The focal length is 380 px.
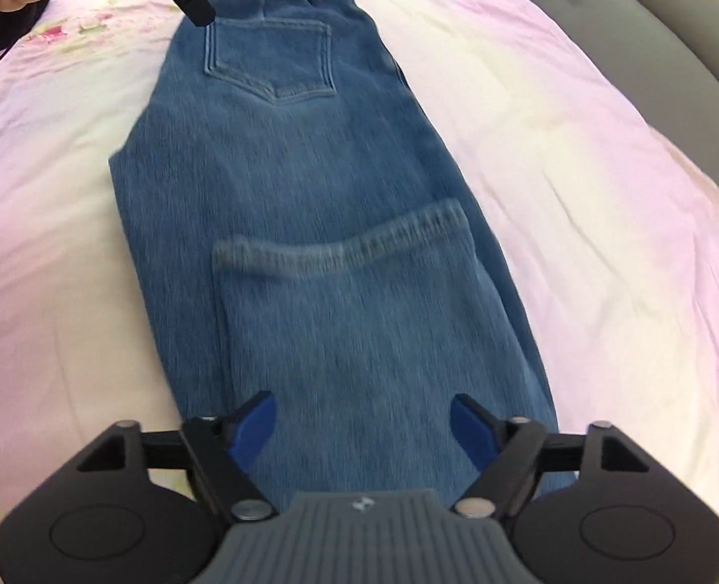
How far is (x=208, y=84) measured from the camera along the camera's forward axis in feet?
0.86

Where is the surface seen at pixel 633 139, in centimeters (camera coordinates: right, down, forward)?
(46.5, -26.9, 48.1)

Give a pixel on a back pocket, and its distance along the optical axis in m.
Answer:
(272,60), 0.305 m

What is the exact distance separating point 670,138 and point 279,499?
3.186 feet

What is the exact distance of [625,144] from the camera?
0.46m

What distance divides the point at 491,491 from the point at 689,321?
480mm

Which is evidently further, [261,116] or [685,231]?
[685,231]

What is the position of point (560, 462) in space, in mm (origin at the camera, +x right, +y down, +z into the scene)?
(50, 42, 78)

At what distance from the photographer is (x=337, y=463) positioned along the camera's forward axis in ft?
0.59

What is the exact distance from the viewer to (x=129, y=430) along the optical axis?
0.253ft

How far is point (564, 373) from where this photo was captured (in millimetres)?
256

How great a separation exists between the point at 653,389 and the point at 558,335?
142 millimetres

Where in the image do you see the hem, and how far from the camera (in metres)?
[341, 245], 0.235 metres

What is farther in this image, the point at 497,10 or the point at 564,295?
the point at 497,10

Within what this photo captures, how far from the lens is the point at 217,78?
0.877 ft

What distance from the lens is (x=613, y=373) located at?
0.27 meters

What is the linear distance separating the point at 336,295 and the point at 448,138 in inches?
8.40

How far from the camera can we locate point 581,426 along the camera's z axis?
0.791ft

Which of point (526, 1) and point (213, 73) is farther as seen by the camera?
point (526, 1)
